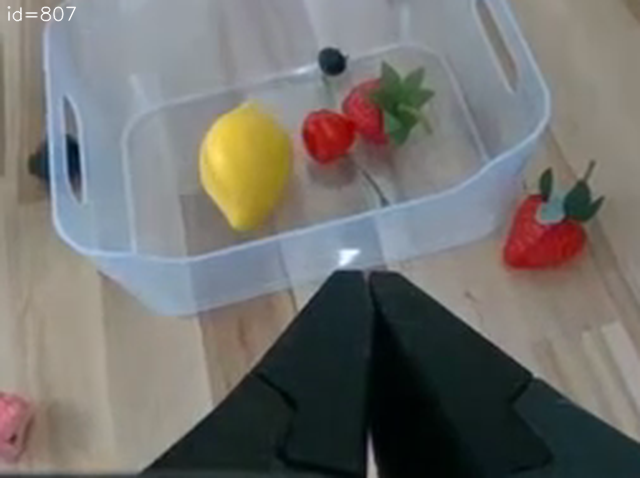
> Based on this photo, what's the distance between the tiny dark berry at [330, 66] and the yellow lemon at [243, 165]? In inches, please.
3.3 inches.
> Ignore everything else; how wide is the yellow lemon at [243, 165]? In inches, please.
1.8 inches.
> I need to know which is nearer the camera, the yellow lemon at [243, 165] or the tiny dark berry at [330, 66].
The yellow lemon.
